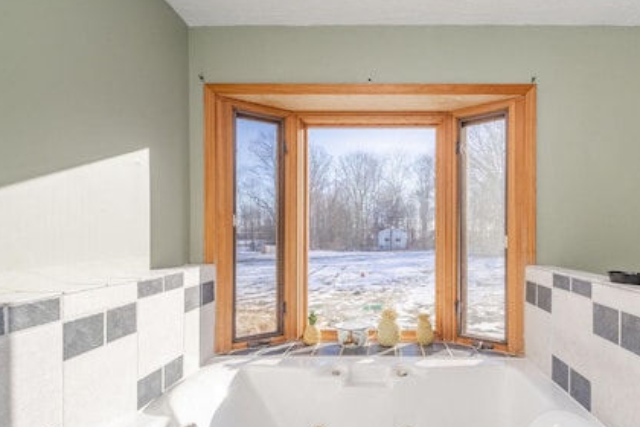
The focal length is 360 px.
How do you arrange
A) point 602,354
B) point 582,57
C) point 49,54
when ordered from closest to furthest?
point 602,354 → point 49,54 → point 582,57

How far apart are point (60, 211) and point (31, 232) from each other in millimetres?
100

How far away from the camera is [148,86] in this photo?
1.53m

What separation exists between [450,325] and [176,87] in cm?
168

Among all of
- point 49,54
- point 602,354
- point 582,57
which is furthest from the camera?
point 582,57

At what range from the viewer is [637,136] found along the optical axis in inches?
55.6

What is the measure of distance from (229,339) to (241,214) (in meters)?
0.59

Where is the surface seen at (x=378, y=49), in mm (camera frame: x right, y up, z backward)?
(289, 740, -1654)

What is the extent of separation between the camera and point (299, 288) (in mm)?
1899

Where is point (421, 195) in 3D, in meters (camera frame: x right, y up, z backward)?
(0.56, 0.09, -1.83)

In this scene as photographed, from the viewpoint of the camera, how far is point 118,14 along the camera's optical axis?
1.41 meters

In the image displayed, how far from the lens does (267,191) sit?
74.5 inches

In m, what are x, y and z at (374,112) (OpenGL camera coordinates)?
(0.30, 0.51, -1.83)

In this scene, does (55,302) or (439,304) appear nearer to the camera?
(55,302)

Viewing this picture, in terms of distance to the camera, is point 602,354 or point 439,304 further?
point 439,304

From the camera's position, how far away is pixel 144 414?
119cm

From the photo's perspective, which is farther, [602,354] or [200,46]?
[200,46]

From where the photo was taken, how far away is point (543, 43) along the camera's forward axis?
1.52 meters

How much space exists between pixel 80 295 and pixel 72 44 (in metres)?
0.72

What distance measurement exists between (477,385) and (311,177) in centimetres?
128

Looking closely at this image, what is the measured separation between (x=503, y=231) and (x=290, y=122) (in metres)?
1.21

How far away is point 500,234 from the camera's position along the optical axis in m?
1.59

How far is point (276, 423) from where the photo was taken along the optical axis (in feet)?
4.76
